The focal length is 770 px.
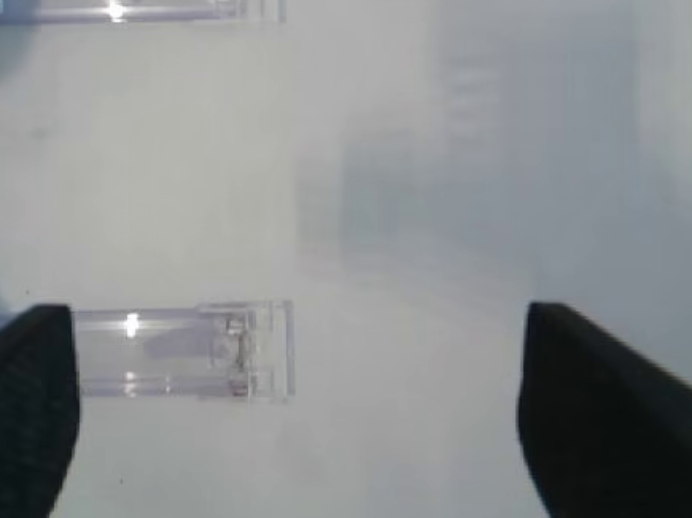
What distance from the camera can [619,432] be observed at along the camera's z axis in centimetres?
9.4

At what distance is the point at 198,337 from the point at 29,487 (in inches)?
8.36

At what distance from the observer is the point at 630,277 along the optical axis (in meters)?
0.315

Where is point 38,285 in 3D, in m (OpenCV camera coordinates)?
(-0.124, 0.011, 0.309)

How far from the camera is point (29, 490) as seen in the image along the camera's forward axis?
4.07 inches

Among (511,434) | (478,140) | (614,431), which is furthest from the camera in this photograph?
(511,434)

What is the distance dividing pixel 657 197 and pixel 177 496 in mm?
226

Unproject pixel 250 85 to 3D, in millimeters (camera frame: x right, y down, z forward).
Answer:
(-37, -68, 298)

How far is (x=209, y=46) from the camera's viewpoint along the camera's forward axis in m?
0.295

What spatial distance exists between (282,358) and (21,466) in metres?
0.218

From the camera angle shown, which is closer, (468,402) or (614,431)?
(614,431)

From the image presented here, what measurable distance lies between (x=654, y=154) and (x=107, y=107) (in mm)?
214

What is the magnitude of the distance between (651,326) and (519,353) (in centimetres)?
5.2

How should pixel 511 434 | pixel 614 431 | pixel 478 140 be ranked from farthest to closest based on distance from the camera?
pixel 511 434
pixel 478 140
pixel 614 431

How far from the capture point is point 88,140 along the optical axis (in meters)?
0.300

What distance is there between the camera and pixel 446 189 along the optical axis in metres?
0.307

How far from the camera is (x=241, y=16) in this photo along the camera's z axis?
293mm

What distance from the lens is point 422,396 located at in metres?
0.322

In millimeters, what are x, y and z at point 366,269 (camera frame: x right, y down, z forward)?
(8, 4, 312)

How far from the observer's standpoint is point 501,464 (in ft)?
1.077

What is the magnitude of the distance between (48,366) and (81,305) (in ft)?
0.702

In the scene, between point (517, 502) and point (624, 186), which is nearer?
point (624, 186)

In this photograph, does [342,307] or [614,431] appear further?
[342,307]
